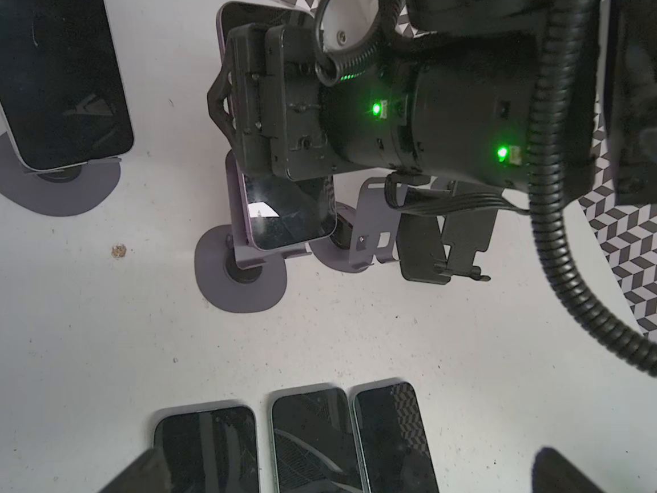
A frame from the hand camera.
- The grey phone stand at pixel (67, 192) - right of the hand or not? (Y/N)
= N
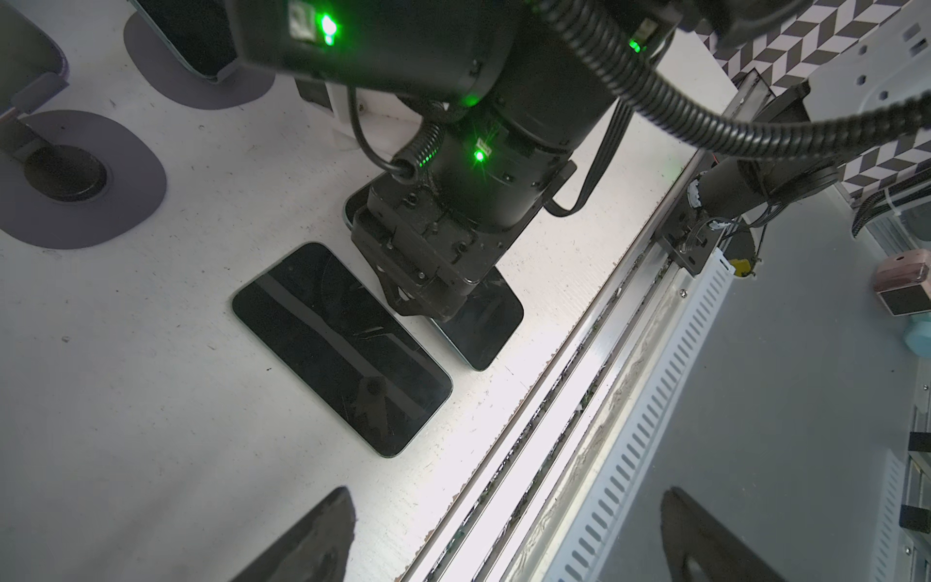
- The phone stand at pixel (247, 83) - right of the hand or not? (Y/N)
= N
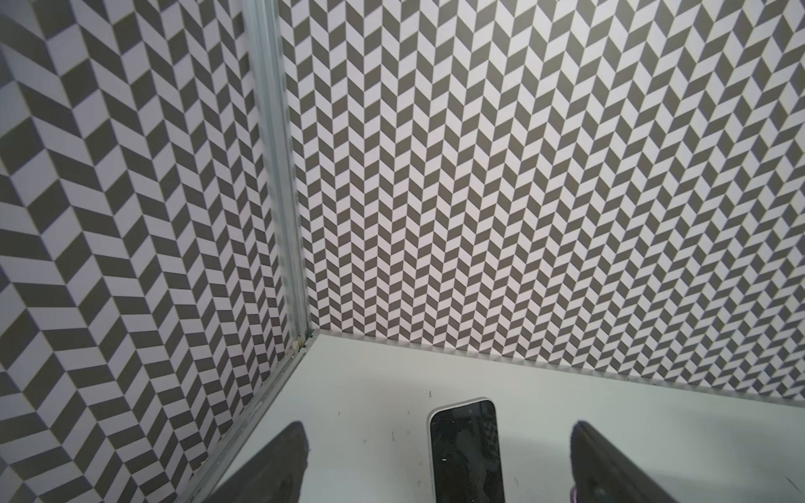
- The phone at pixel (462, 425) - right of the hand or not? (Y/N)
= Y
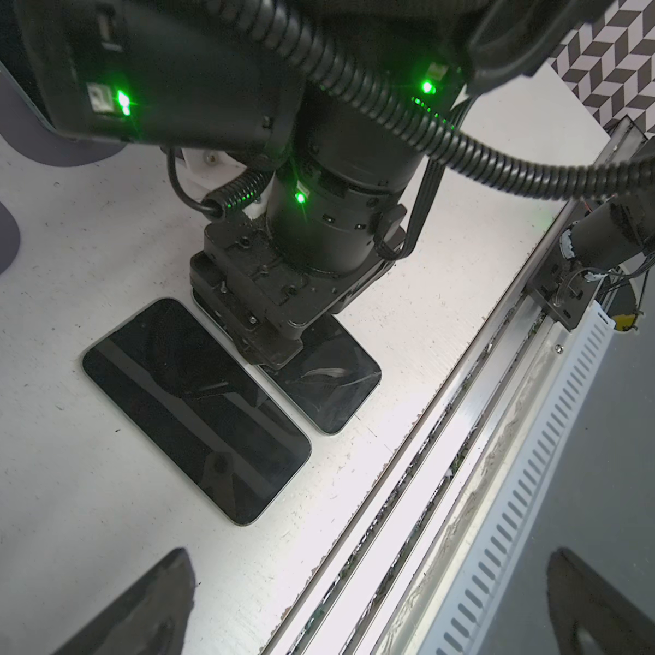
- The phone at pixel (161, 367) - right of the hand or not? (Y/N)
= N
